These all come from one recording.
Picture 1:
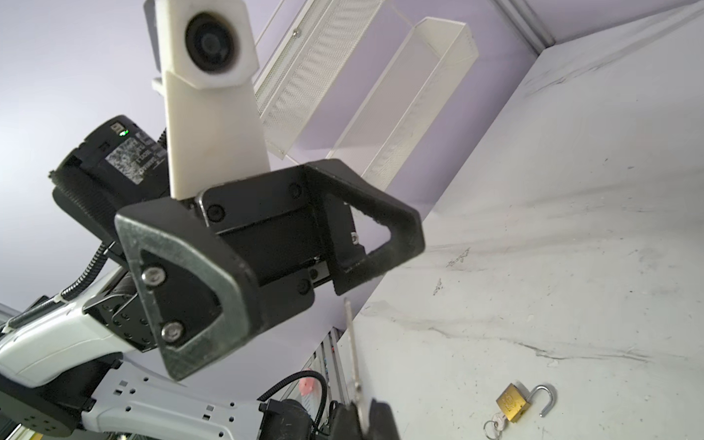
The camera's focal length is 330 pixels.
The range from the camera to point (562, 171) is 0.439 metres.
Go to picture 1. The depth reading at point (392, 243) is 0.131 metres.
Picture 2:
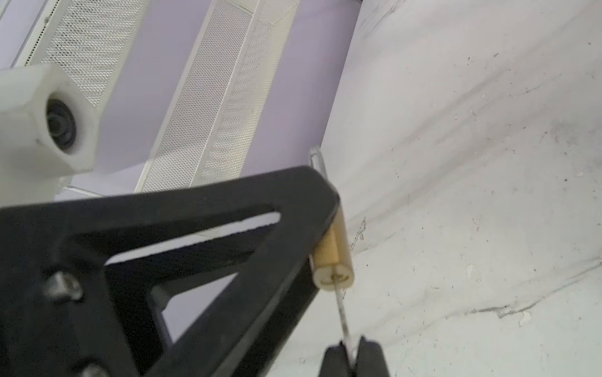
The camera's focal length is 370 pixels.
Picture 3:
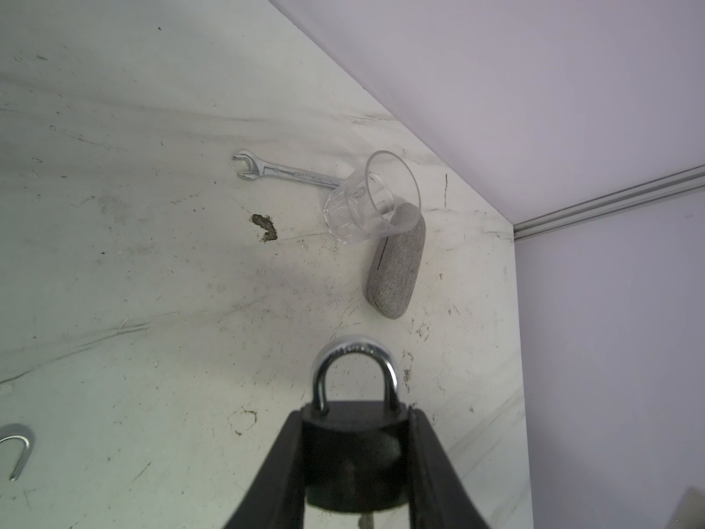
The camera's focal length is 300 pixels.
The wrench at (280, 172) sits 0.332 metres from the camera.
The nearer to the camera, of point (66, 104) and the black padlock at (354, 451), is the black padlock at (354, 451).
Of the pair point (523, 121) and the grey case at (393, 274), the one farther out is point (523, 121).
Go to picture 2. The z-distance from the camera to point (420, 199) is 0.367 metres.
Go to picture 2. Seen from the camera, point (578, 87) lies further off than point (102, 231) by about 0.149 metres.
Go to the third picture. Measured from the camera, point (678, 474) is 0.454 metres away.
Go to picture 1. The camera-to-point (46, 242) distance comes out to 0.613 metres.
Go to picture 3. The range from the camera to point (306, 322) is 0.317 metres.
